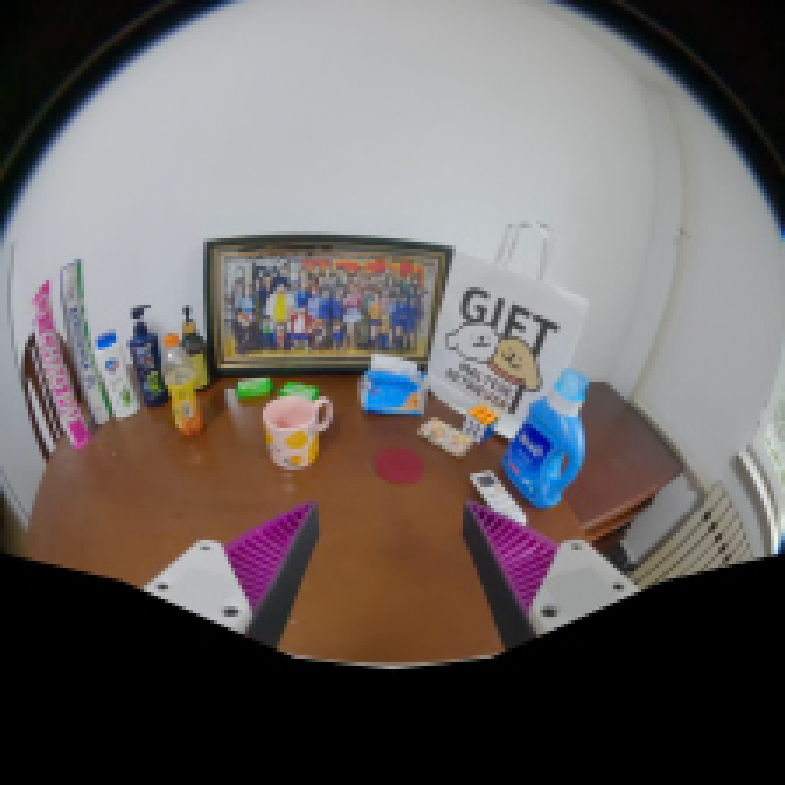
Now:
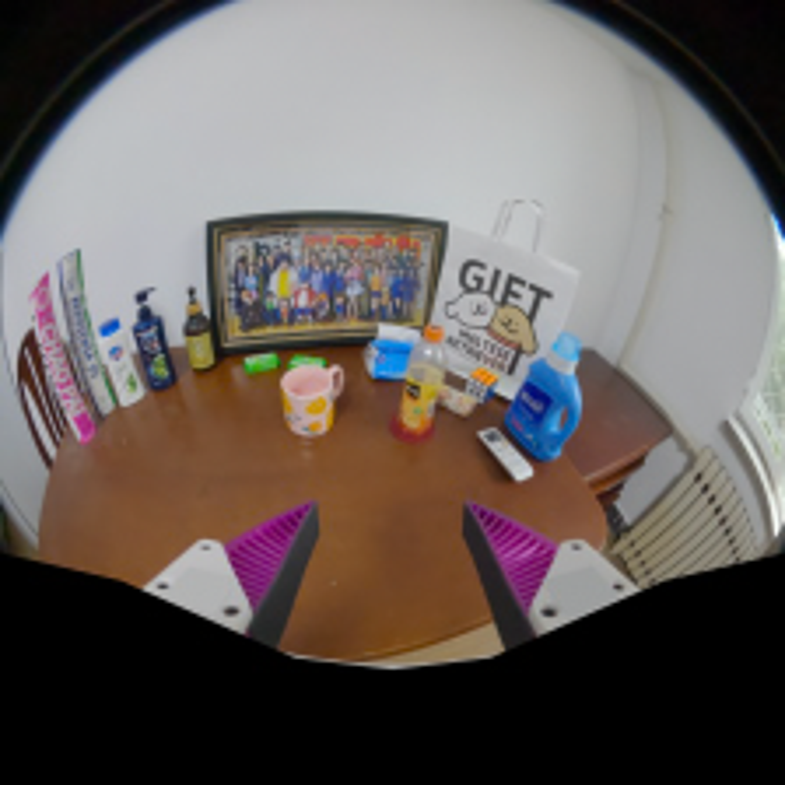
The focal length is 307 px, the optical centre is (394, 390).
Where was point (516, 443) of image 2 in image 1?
[512, 488]
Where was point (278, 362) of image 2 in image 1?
[271, 388]
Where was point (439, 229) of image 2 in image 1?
[443, 254]
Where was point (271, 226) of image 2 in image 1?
[270, 247]
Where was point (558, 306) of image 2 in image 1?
[565, 340]
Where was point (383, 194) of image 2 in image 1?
[386, 217]
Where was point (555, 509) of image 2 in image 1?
hidden
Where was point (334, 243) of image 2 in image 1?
[334, 267]
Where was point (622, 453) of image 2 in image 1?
[629, 496]
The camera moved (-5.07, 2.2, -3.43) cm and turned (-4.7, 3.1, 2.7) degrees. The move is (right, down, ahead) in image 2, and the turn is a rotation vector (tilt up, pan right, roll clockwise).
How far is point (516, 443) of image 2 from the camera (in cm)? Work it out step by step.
In image 1: (512, 488)
Lens distortion: too large to triangulate
Estimated depth ≈ 60.8 cm
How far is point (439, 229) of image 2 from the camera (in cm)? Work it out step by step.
In image 1: (443, 254)
Lens distortion: too large to triangulate
Estimated depth ≈ 72.9 cm
